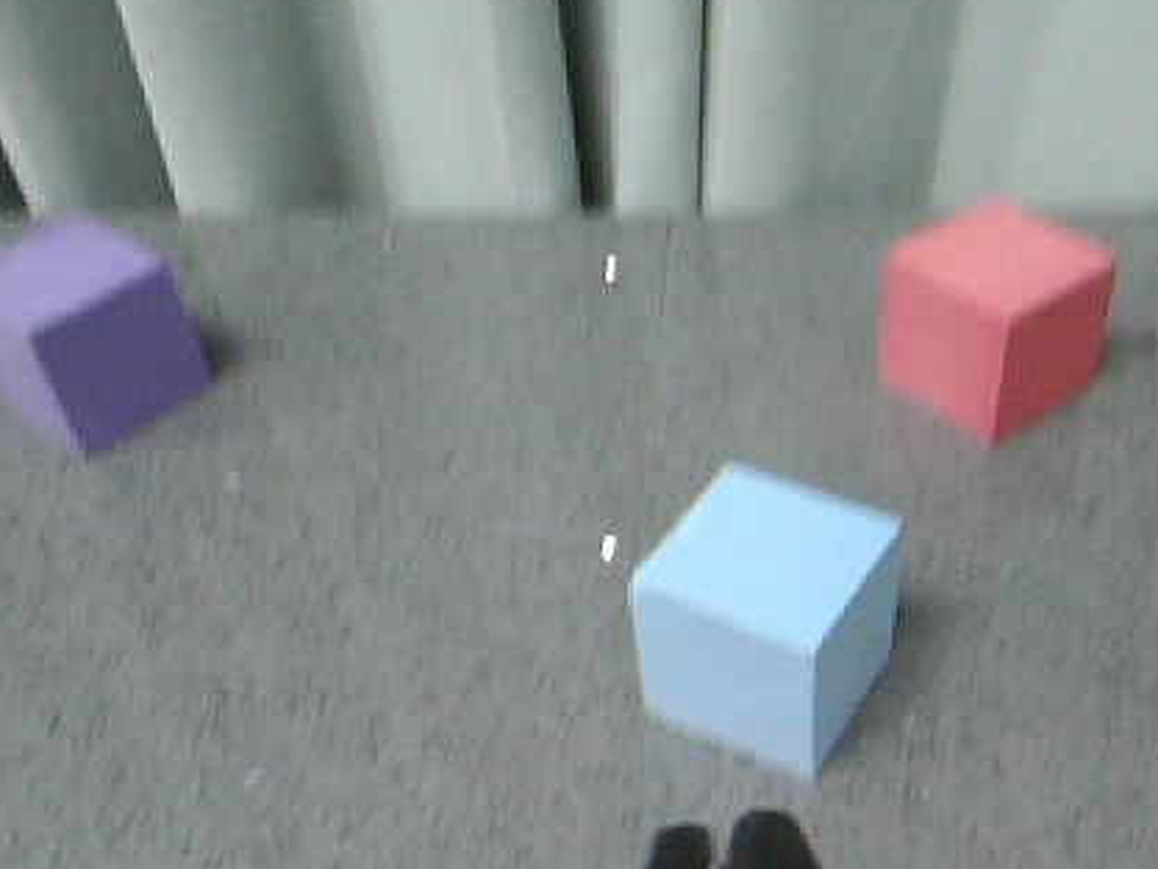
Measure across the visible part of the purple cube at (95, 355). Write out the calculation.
Actual span ~ 8.5 cm
Endpoints: (31, 231), (134, 428)
Apparent span = sqrt((134 - 31)**2 + (428 - 231)**2) = 222 px
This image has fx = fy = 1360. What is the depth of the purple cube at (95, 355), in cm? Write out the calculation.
Distance from the camera = focal length * actual span / apparent span = 1360 * 8.5 / 222 = 52.1 cm
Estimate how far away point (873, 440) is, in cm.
52.5
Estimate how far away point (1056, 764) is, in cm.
41.5
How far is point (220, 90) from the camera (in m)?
0.63
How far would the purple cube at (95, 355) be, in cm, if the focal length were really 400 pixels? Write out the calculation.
Distance from the camera = focal length * actual span / apparent span = 400 * 8.5 / 222 = 15.3 cm
